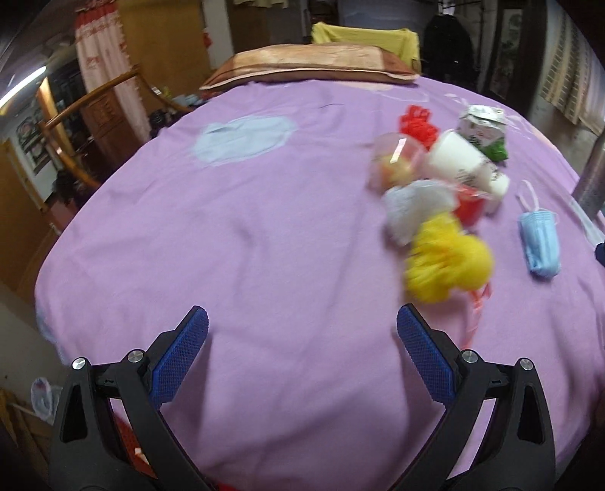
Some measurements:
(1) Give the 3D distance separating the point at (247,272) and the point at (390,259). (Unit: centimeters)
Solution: About 9.8 cm apart.
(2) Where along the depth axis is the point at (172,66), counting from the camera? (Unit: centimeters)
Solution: 138.6 cm.
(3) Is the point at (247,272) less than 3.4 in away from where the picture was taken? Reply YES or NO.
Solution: NO
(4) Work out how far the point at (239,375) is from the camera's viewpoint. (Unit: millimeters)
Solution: Approximately 108 mm.
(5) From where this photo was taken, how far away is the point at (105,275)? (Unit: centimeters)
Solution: Somewhere near 14.8 cm.
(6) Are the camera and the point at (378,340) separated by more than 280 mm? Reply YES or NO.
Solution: NO
